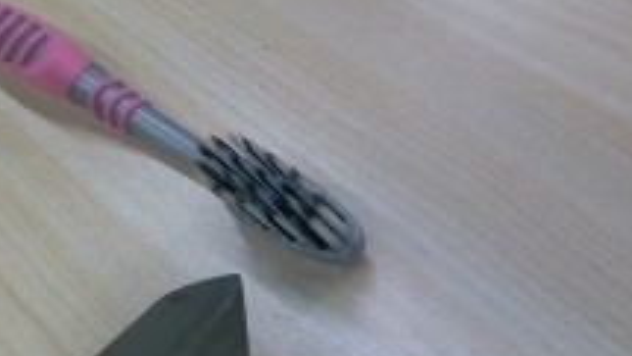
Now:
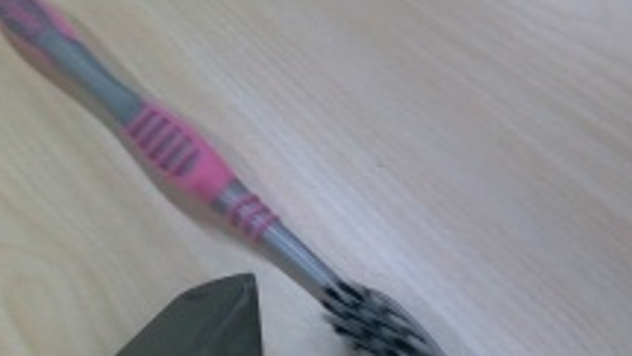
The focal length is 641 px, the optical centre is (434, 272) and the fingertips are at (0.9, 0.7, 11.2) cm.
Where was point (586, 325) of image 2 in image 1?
[505, 175]
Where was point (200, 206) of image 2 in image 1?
[55, 99]
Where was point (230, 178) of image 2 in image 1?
[87, 62]
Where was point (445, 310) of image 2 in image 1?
[345, 177]
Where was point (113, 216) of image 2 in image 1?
out of view
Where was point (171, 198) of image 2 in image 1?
[23, 99]
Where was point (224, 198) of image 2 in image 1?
[82, 83]
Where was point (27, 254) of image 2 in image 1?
out of view
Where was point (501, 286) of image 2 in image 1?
[405, 145]
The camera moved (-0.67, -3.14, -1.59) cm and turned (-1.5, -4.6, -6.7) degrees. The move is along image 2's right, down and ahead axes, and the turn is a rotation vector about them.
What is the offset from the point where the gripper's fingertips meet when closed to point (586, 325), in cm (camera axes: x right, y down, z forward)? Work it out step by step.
In image 1: (505, 175)
Lens distortion: small
With the camera's turn undone = (505, 175) rotated by (1.5, 4.6, 6.7) degrees = (570, 169)
Shift in y = 169 - 325 = -156 px
Pixels from centre = 169 - 272 = -103 px
Depth = (focal length * move down - pixels from centre * move ahead) / shift = (641 * (-3.14) - (-103) * (-1.59)) / (-156) = (-2012.74 - 163.77) / (-156) = -2176.51 / (-156) = 14.0 cm
Right of the camera = (x - centre x) * depth / focal length = (586 - 434) * 14.0 / 641 = 3.3 cm
Down from the camera = (y - centre y) * depth / focal length = (325 - 272) * 14.0 / 641 = 1.2 cm
Offset = (right, down, depth) - fingertips = (3.3, 1.2, 14.0) - (0.9, 0.7, 11.2) = (2.4, 0.5, 2.8) cm
Is that point where the fingertips would close? no
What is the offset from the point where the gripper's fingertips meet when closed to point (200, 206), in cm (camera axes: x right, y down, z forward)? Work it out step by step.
In image 1: (55, 99)
Lens distortion: small
With the camera's turn undone = (55, 99) rotated by (1.5, 4.6, 6.7) degrees = (141, 50)
Shift in y = 50 - 206 = -156 px
Pixels from centre = 50 - 272 = -222 px
Depth = (focal length * move down - pixels from centre * move ahead) / shift = (641 * (-3.14) - (-222) * (-1.59)) / (-156) = (-2012.74 - 352.98) / (-156) = -2365.72 / (-156) = 15.2 cm
Right of the camera = (x - centre x) * depth / focal length = (200 - 434) * 15.2 / 641 = -5.5 cm
Down from the camera = (y - centre y) * depth / focal length = (206 - 272) * 15.2 / 641 = -1.6 cm
Offset = (right, down, depth) - fingertips = (-5.5, -1.6, 15.2) - (0.9, 0.7, 11.2) = (-6.4, -2.3, 4.0) cm
Is that point where the fingertips would close? no
